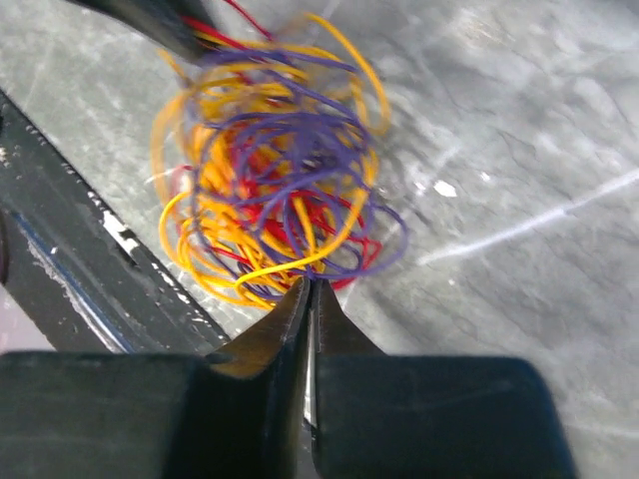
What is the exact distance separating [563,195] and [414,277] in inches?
2.52

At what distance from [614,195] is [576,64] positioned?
4.7 cm

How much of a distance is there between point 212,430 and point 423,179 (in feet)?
0.451

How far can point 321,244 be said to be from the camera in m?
0.149

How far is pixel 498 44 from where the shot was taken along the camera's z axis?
14.0cm

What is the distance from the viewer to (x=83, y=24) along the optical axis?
21.5cm

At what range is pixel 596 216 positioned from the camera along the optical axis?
138 millimetres

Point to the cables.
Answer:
(270, 190)

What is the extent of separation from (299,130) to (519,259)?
97mm

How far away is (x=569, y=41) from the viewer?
5.18 inches

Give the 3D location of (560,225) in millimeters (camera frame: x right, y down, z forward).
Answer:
(85, -5, 142)

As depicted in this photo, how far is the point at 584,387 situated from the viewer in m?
0.149

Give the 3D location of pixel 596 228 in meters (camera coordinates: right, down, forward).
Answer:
(0.096, -0.003, 0.138)

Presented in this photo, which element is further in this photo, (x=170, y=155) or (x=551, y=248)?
(x=170, y=155)

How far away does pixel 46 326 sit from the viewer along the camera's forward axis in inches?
10.68

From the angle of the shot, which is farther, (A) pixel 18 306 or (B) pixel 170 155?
(A) pixel 18 306

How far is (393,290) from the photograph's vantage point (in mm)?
172
